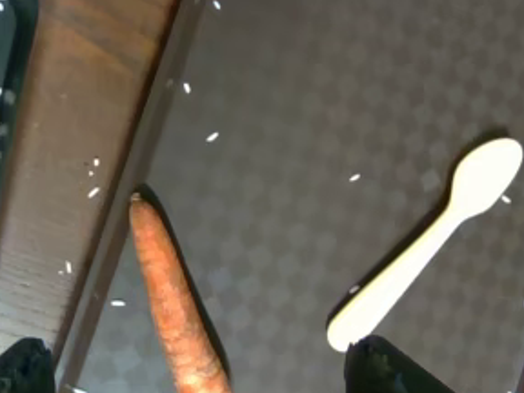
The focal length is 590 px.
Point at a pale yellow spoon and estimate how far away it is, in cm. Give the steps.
Location: (488, 168)
Opposite edges: (341, 350), (512, 139)
Size in pixels = √((512 - 341)² + (350 - 139)²) = 272 px
Actual size ≈ 16.5 cm
Depth = focal length × actual size / size in pixels = 590 × 16.5 / 272 = 35.8 cm
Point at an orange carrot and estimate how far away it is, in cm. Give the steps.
Location: (197, 368)
Opposite edges: (155, 323), (196, 310)
Size in pixels = √((196 - 155)² + (323 - 310)²) = 43 px
Actual size ≈ 2.2 cm
Depth = focal length × actual size / size in pixels = 590 × 2.2 / 43 = 30.2 cm
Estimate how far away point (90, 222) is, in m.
0.300
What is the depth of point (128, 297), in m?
0.305
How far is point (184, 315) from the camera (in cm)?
29.3
